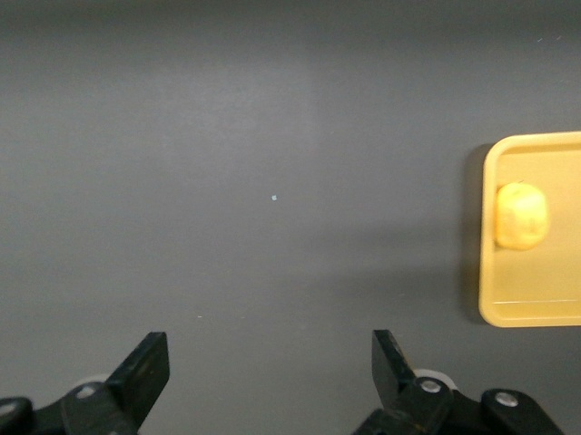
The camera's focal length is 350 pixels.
- How long do you think the potato at <520, 215> is?
- 8.8 cm
- Measure how far the potato at <520, 215> and the tray at <516, 304> are from each other.
- 14.6 cm
- From where this photo was taken, how far away is the potato at <520, 215>?
- 44.3 cm
